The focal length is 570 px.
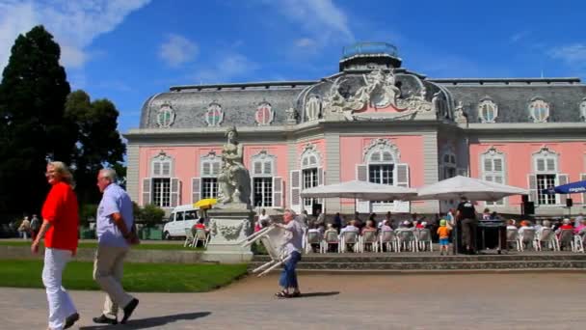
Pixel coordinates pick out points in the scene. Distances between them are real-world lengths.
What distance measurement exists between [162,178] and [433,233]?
18.2m

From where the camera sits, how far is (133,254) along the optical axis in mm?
14961

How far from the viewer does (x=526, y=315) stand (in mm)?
6371

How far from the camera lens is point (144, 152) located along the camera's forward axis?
1373 inches

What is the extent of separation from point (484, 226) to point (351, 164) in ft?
50.3

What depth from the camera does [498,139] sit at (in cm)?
3262

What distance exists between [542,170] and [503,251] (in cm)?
1903

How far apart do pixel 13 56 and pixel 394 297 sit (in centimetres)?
3610

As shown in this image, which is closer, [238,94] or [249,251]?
[249,251]

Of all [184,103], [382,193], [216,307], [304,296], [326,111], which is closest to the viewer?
[216,307]

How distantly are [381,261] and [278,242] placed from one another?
272 centimetres

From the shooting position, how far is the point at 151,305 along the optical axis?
7.25 metres

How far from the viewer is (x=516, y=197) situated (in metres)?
32.0

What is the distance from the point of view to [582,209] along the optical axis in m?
30.5

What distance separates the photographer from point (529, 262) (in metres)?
13.0

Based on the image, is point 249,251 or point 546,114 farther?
point 546,114

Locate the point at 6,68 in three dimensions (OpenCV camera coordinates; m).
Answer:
(-18.50, -6.19, 36.72)

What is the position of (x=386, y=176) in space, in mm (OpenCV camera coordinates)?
(4918, 586, 30094)

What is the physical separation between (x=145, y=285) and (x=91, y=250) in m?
7.10

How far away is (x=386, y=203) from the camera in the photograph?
28.9 meters

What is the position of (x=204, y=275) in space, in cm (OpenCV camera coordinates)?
(-168, 211, 1087)

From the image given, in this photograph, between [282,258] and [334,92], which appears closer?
[282,258]

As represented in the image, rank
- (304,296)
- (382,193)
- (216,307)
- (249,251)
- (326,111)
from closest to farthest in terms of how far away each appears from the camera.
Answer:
(216,307), (304,296), (249,251), (382,193), (326,111)
